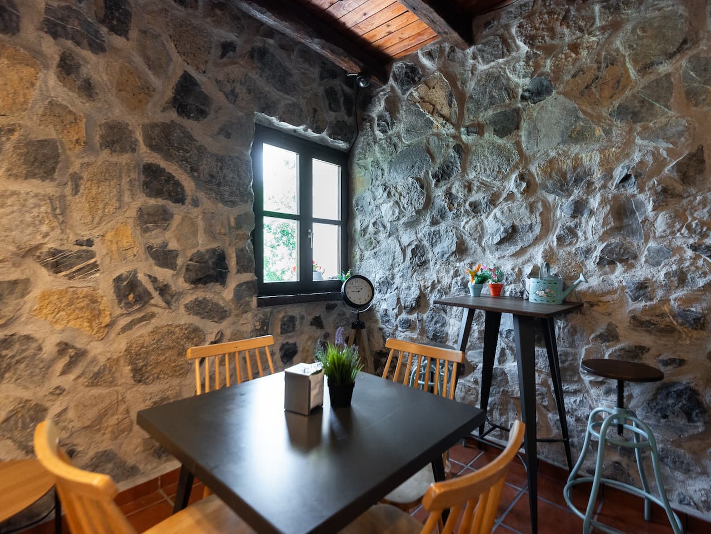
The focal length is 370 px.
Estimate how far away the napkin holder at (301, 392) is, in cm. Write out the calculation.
Edge pixels: (304, 363), (304, 415)
Real size ~ 16.5 cm
Size in pixels = 415 - 363 = 52 px
Depth = focal length * real size / size in pixels = 370 * 16.5 / 52 = 117.4 cm
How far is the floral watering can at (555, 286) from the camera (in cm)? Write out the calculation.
Edge pixels: (526, 281), (586, 281)
Real size ~ 30.5 cm
Size in pixels = 586 - 526 = 60 px
Depth = focal length * real size / size in pixels = 370 * 30.5 / 60 = 188.1 cm
